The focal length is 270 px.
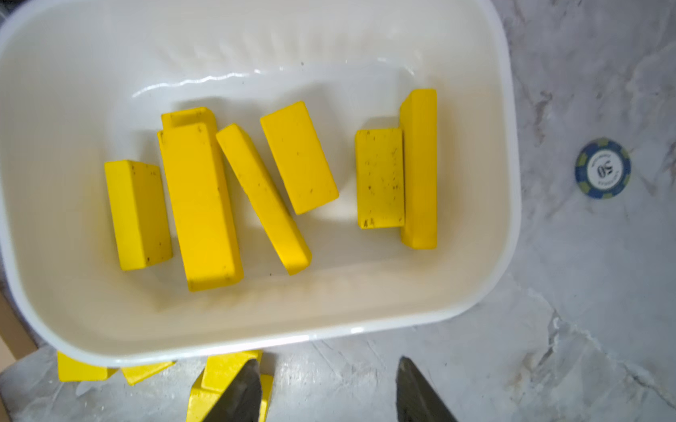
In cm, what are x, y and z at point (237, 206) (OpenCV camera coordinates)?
(-6.9, -0.3, 18.4)

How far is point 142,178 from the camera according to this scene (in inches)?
6.30

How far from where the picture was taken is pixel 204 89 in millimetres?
180

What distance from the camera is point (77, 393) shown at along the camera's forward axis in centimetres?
18.2

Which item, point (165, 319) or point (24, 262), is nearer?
point (24, 262)

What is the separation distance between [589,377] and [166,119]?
0.348 m

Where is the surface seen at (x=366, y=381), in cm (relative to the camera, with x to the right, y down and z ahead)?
(2.0, 11.8, 19.6)

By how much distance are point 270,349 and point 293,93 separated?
0.555 feet

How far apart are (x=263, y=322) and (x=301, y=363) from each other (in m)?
0.074

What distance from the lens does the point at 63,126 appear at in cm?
14.4

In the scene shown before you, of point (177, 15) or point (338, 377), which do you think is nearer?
point (177, 15)

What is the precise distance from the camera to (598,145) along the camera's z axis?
0.662 ft

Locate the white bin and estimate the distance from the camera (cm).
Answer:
[241, 343], 12.4 cm

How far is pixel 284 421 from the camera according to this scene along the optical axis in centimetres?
19.3

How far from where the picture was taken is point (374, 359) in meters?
0.197

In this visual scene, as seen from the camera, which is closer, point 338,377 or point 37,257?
point 37,257

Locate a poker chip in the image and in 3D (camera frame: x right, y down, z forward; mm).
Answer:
[603,169], at (191, -28, 202)

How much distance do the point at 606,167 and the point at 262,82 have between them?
25.1 cm

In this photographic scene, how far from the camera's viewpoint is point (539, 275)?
0.204 m
